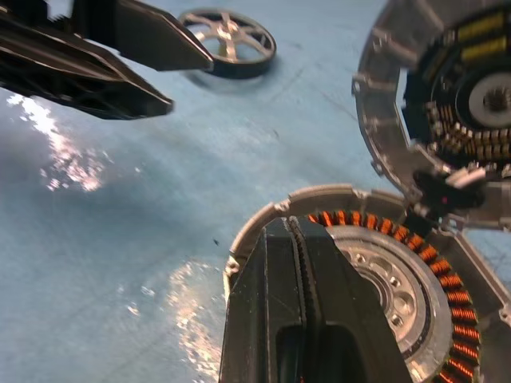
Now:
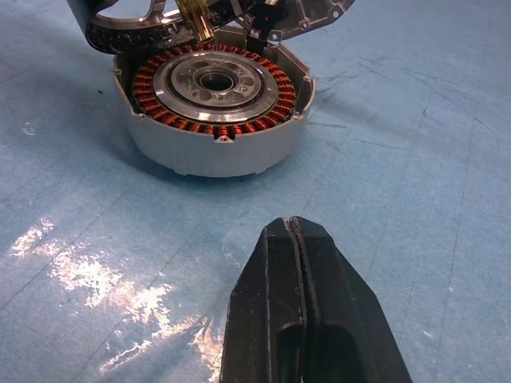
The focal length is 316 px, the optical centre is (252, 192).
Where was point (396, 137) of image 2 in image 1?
out of view
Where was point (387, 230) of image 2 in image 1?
out of view
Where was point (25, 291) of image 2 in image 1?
out of view
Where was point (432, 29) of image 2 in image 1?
out of view
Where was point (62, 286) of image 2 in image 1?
out of view
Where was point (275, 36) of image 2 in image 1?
[453, 222]
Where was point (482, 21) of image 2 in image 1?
out of view
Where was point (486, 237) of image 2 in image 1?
out of view
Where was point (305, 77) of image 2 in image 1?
[502, 313]
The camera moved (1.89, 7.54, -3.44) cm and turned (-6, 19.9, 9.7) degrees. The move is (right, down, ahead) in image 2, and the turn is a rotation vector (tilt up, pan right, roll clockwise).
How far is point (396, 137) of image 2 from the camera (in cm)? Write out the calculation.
Match in image 1: out of view, so can't triangulate
Depth by eye ≈ 19.3 cm
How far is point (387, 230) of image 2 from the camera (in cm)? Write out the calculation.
Match in image 1: out of view, so can't triangulate
Depth by eye ≈ 15.1 cm
